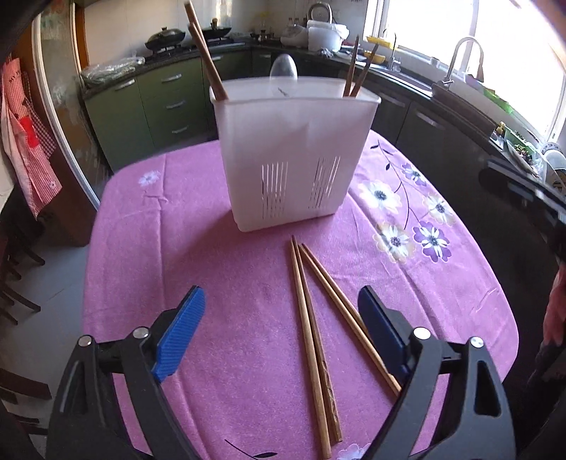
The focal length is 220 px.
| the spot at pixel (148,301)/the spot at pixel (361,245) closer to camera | The spot at pixel (148,301). |
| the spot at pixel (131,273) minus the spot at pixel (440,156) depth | -420 mm. |
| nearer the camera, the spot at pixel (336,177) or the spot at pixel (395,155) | The spot at pixel (336,177). |
